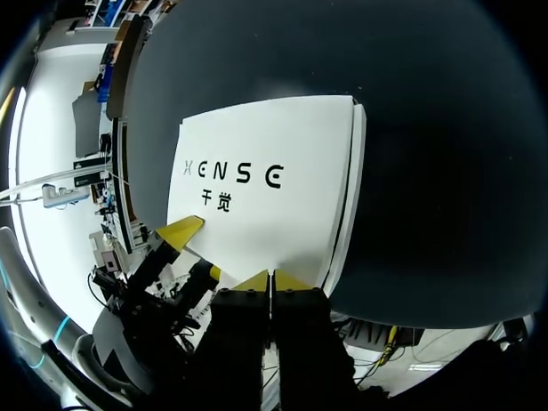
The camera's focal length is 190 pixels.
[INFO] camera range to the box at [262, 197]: 125 millimeters
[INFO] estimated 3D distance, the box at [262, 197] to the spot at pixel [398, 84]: 140 millimeters
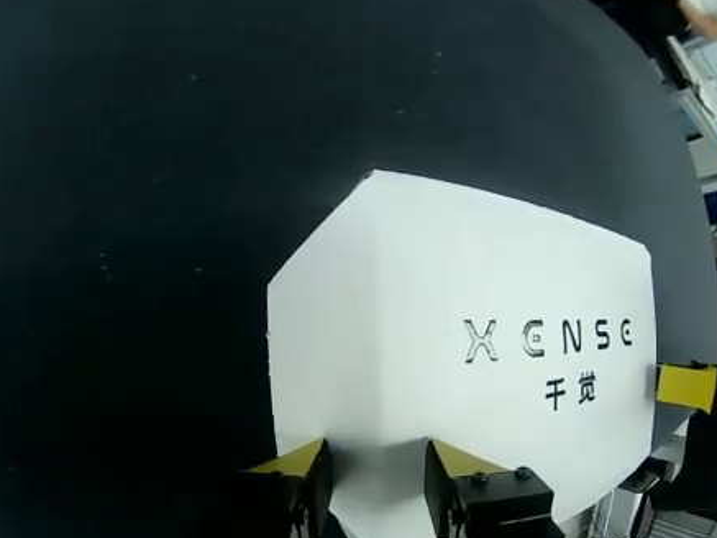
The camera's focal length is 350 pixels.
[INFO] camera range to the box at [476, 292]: 124 millimeters
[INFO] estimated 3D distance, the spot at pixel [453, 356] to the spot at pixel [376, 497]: 57 millimeters
